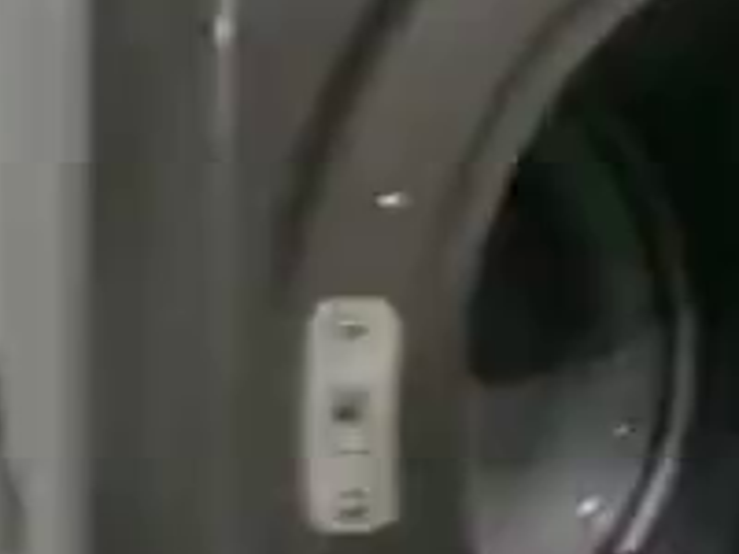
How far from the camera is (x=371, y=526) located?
0.447 meters

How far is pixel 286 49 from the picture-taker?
418mm

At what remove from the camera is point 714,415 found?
1183 millimetres

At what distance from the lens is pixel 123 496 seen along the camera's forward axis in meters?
0.418

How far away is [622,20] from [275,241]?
0.568 feet

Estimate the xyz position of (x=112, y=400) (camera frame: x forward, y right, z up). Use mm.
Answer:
(419, -89, -43)

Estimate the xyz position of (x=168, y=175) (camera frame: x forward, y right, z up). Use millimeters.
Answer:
(415, -69, 34)

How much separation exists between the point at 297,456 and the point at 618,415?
33.74 inches

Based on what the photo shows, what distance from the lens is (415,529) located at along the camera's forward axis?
45.3 centimetres

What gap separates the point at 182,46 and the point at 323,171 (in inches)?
2.56

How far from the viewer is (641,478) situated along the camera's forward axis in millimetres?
1241

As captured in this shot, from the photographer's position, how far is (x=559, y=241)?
122.2cm

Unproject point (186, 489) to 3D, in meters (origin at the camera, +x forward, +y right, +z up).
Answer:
(0.416, -0.063, -0.073)

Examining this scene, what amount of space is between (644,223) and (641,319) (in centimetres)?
9.7

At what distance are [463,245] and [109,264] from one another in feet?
0.432

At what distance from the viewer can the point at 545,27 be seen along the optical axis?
1.540 ft

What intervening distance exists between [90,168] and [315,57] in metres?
0.087

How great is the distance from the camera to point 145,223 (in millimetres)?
417
